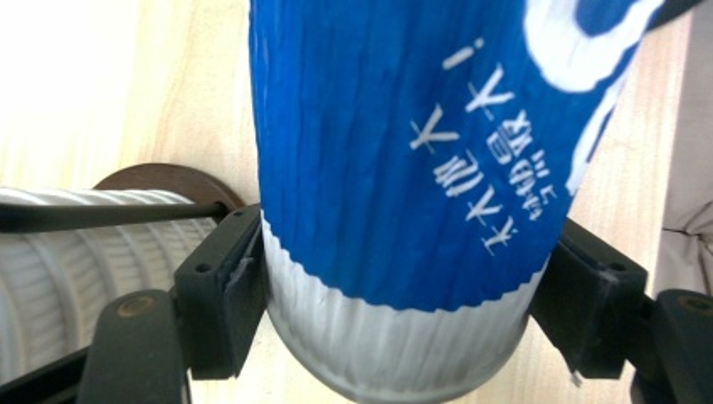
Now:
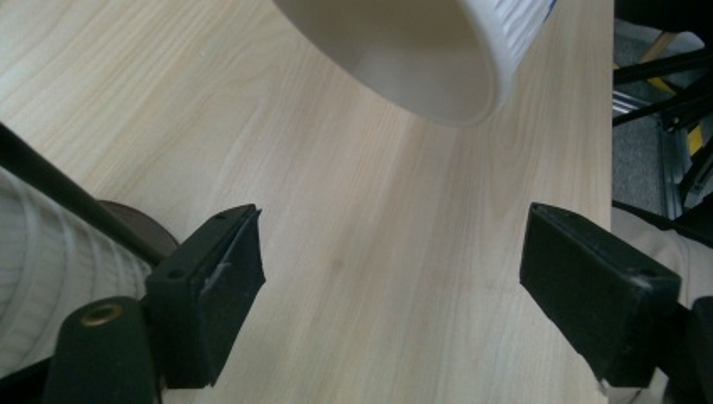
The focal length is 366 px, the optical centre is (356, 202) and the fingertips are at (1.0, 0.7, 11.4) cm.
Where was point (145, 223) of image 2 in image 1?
[187, 174]
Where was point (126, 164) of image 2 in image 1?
[149, 119]
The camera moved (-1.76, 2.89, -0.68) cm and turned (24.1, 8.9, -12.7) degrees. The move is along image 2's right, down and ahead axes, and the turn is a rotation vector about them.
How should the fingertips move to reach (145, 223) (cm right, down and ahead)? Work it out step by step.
Same point in image 1: (187, 174)
Lens distortion: small
With the camera's turn undone = (187, 174) rotated by (-24.1, -8.9, 12.7) degrees = (97, 287)
Shift in y = 287 − 223 = 64 px
Pixels from centre = 287 − 202 = 85 px
Depth = (focal length × move down − pixels from centre × move ahead) / shift = (366 × 2.89 − 85 × (-0.68)) / 64 = (1057.74 − (-57.8)) / 64 = 1115.54 / 64 = 17.4 cm
Right of the camera = (x − centre x) × depth / focal length = (145 − 356) × 17.4 / 366 = -10.0 cm
Down from the camera = (y − centre y) × depth / focal length = (223 − 202) × 17.4 / 366 = 1.0 cm
From the fingertips = (right, down, depth) − fingertips = (-10.0, 1.0, 17.4) − (1.0, 0.7, 11.4) = (-11.0, 0.3, 6.0) cm
Would the fingertips close on that exact spot? no
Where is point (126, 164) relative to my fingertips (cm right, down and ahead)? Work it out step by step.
Same point in image 1: (149, 119)
Lens distortion: small
With the camera's turn undone = (149, 119) rotated by (-24.1, -8.9, 12.7) degrees = (83, 220)
Shift in y = 220 − 164 = 56 px
Pixels from centre = 220 − 202 = 18 px
Depth = (focal length × move down − pixels from centre × move ahead) / shift = (366 × 2.89 − 18 × (-0.68)) / 56 = (1057.74 − (-12.24)) / 56 = 1069.98 / 56 = 19.1 cm
Right of the camera = (x − centre x) × depth / focal length = (126 − 356) × 19.1 / 366 = -12.0 cm
Down from the camera = (y − centre y) × depth / focal length = (164 − 202) × 19.1 / 366 = -2.0 cm
From the fingertips = (right, down, depth) − fingertips = (-12.0, -2.0, 19.1) − (1.0, 0.7, 11.4) = (-13.0, -2.7, 7.7) cm
Would the fingertips close on that exact spot? no
